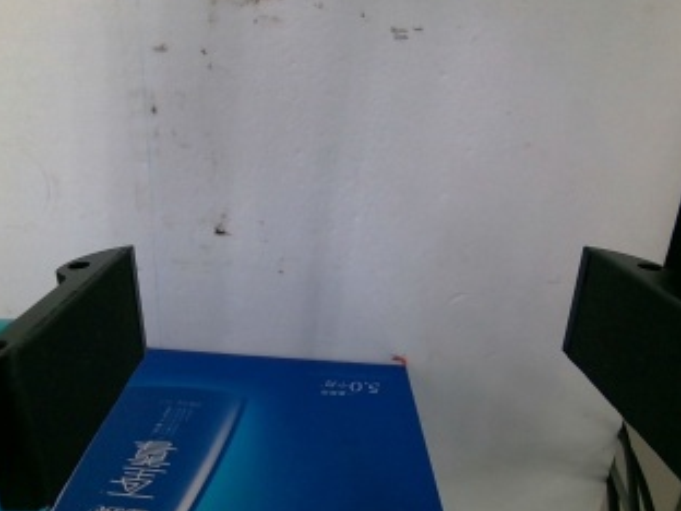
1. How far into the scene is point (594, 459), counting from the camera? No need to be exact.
32 centimeters from the camera.
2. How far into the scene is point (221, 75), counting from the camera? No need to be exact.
25 centimeters from the camera.
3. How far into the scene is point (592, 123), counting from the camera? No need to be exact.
26 centimeters from the camera.
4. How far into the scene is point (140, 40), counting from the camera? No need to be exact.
24 centimeters from the camera.
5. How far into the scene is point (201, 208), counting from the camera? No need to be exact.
27 centimeters from the camera.
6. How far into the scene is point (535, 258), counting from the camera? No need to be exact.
28 centimeters from the camera.
